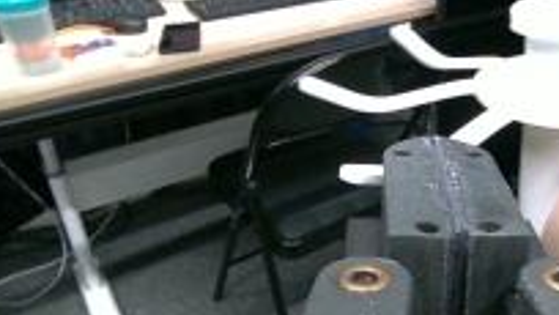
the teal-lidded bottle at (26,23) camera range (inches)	43.3
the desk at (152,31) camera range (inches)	52.4
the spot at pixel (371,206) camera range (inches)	48.7
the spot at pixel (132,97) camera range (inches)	39.4
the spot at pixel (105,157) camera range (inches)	66.0
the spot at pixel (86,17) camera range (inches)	54.7
